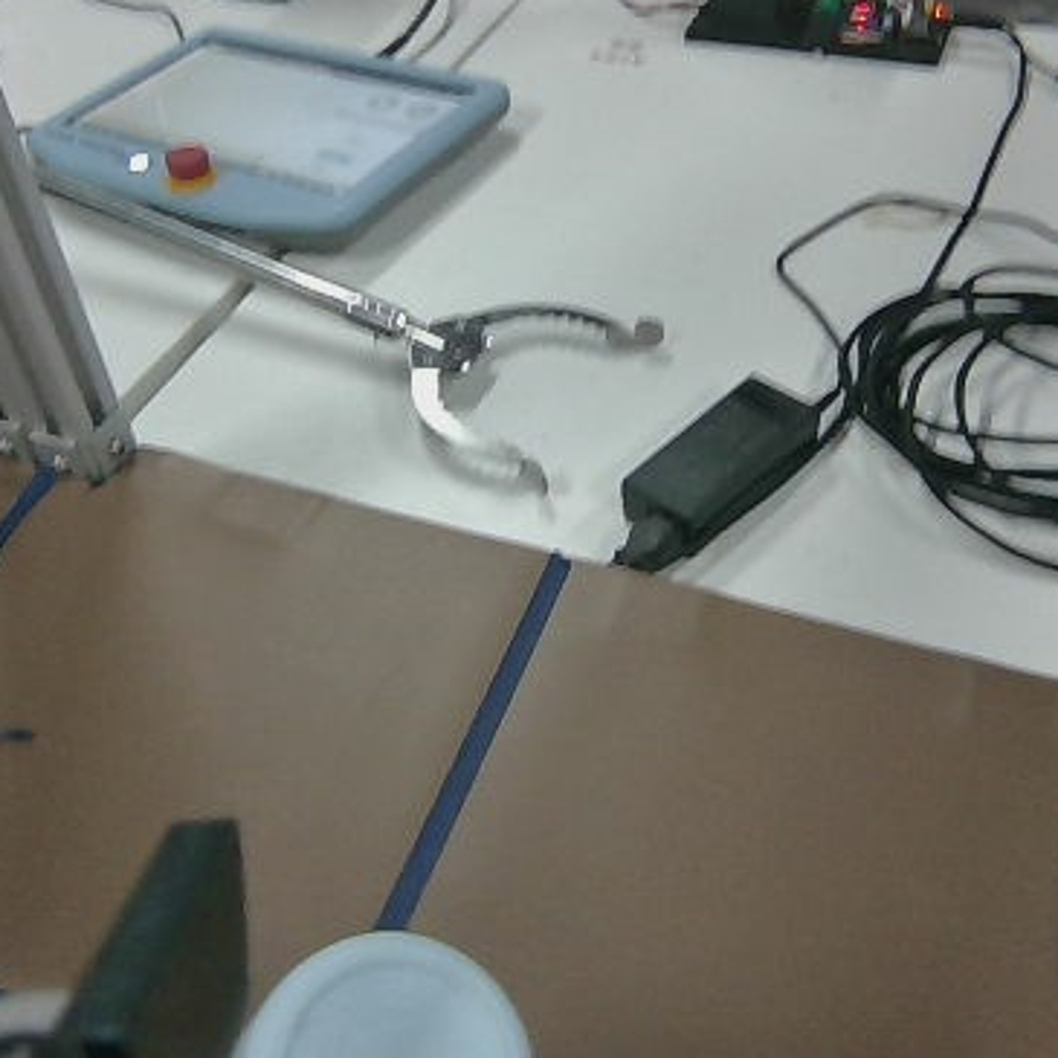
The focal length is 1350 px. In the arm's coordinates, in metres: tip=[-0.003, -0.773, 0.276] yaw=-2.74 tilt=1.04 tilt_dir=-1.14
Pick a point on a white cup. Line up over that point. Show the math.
White cup: at (386, 1004)
Spot straight below the gripper: below the image
Gap right in the image: about -0.051 m
Gap up in the image: about 0.043 m
Image right, in the arm's axes = (cos(yaw), sin(yaw)) = (cos(-2.74), sin(-2.74)) = (-0.920, -0.391)
Image up, in the arm's axes = (-sin(yaw), cos(yaw)) = (0.391, -0.920)
Move = gap right * image right + gap up * image up = -0.051 * (-0.920, -0.391) + 0.043 * (0.391, -0.920) = (0.064, -0.020) m
Target = tip + move = (-0.003, -0.773) + (0.064, -0.020) = (0.061, -0.793) m
Length of the move = sqrt(0.064^2 + (-0.020)^2) = 0.067 m
Already lined up (within 0.02 m)? 0.067 >= 0.02, so no
